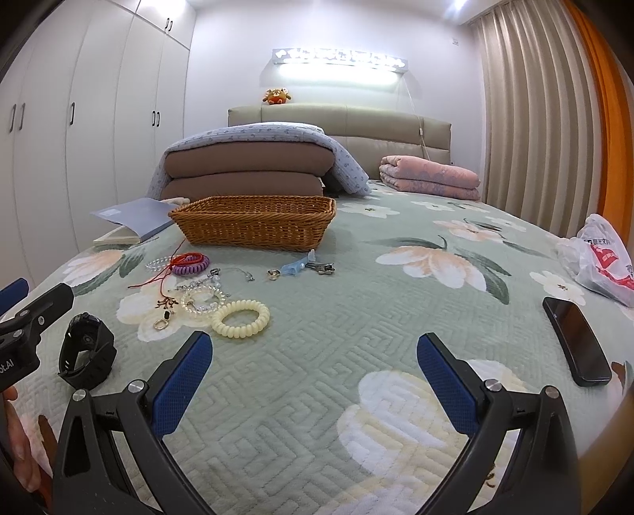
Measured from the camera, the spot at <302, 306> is 9.7 in away.
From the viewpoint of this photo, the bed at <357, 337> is 8.0 in away.
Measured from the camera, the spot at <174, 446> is 3.8 in away.
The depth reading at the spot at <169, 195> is 30.3 in.
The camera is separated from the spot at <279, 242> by 14.9 in.
